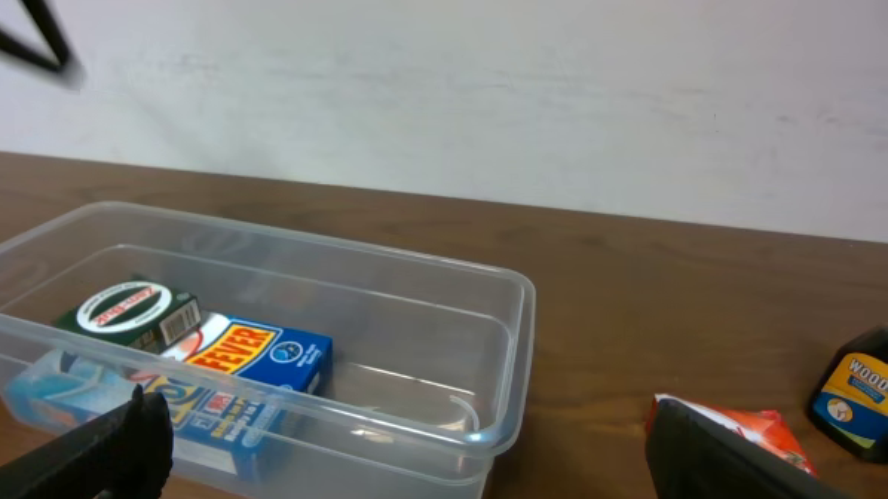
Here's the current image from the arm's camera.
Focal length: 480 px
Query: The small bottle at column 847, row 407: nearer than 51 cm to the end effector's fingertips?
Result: yes
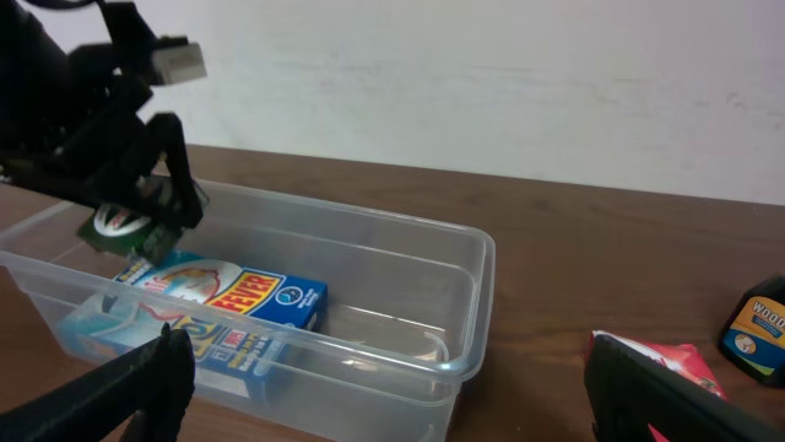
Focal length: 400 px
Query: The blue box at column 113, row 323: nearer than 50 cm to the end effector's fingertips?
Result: yes
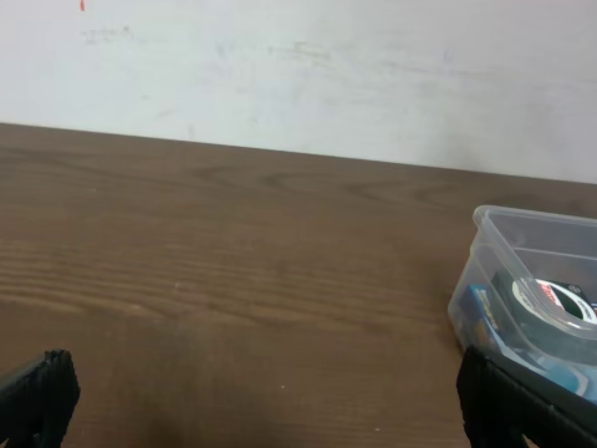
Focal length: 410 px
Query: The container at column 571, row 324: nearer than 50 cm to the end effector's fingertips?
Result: yes
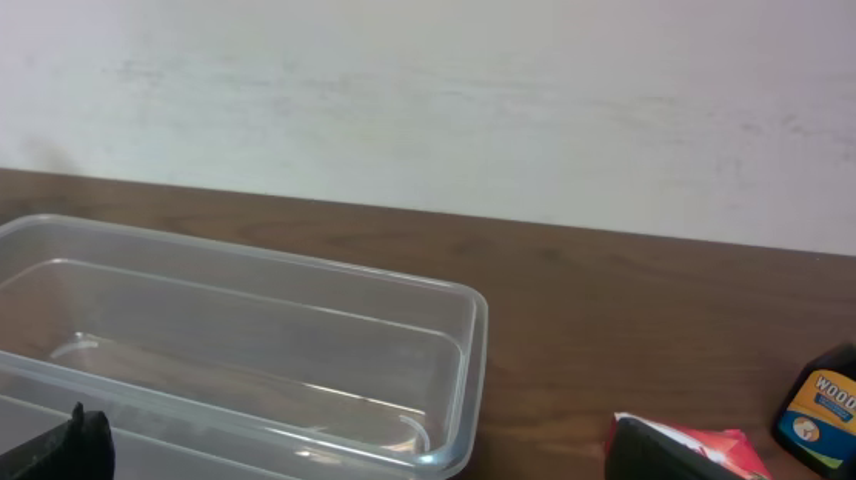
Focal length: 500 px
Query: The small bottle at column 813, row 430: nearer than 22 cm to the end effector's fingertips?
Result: no
